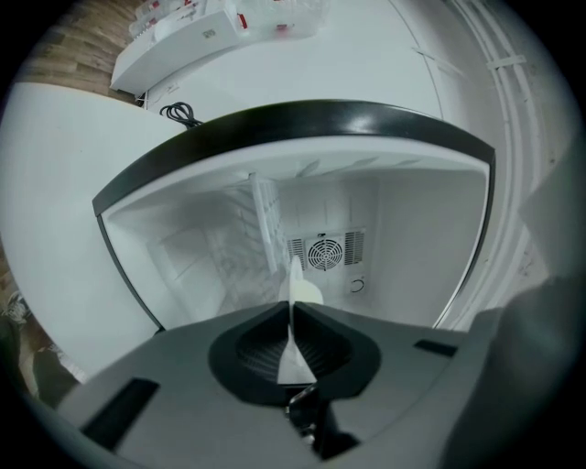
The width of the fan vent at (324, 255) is eight centimetres.
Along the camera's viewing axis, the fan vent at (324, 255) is thirty-one centimetres out.
